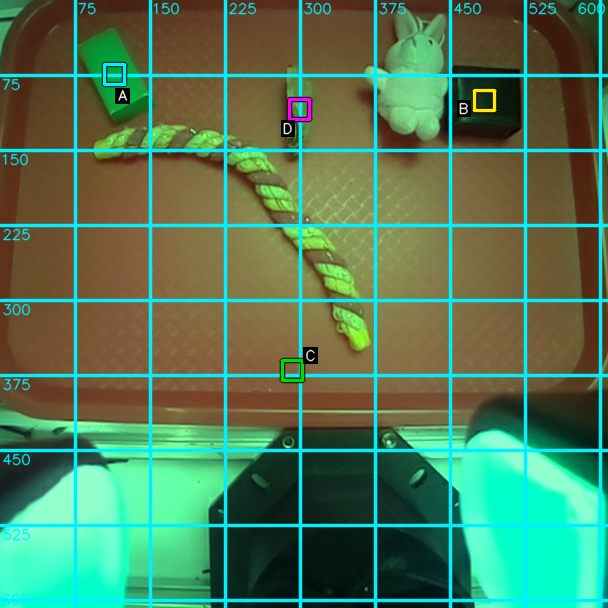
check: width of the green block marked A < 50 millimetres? yes
